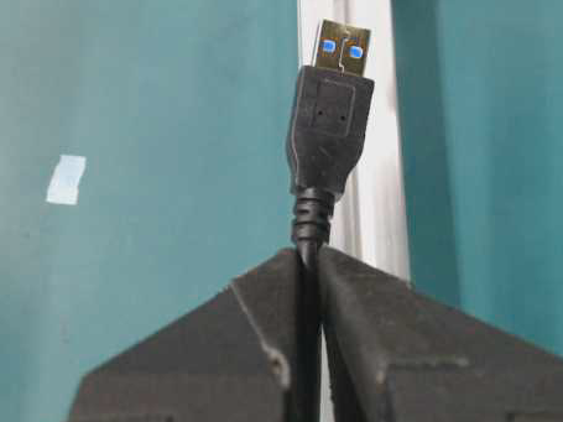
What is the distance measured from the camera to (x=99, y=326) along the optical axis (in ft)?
0.837

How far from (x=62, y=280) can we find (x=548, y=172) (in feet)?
0.546

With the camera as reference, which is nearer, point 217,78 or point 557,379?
point 557,379

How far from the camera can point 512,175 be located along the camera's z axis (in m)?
0.274

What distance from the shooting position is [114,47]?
29.0 cm

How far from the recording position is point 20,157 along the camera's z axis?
27.4 cm

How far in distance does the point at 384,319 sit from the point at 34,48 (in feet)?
0.742

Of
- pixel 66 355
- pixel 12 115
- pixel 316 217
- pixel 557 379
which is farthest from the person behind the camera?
pixel 12 115

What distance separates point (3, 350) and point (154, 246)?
5.8 cm

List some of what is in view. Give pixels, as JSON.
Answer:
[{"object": "wire", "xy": [328, 130]}]

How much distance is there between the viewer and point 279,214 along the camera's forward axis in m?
0.268

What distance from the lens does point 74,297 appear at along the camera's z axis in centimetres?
25.8

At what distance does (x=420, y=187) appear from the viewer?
0.273 metres

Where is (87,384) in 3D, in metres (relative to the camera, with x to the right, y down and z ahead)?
(-0.019, 0.017, 0.076)

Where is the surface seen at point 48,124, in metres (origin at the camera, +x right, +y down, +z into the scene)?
(-0.081, -0.030, 0.279)

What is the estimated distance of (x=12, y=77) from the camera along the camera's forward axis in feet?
0.935

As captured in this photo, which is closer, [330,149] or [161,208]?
[330,149]

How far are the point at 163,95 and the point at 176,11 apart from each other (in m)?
0.034
